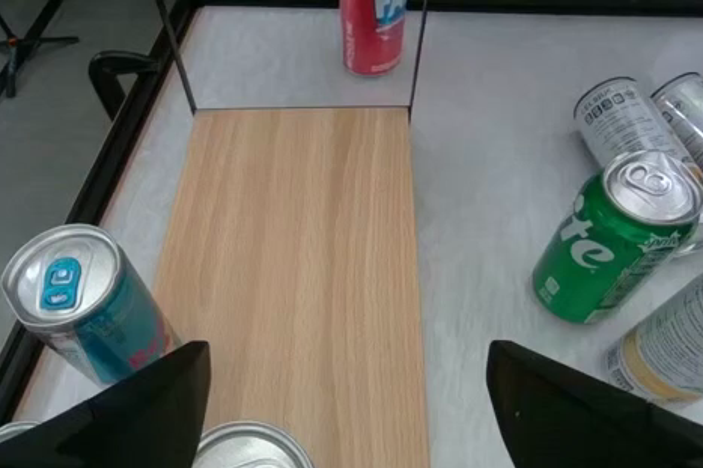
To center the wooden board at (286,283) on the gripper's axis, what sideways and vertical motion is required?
left 20 mm / down 72 mm
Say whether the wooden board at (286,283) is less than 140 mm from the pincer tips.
nope
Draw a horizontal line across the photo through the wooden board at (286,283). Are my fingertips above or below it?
below
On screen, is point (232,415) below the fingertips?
yep
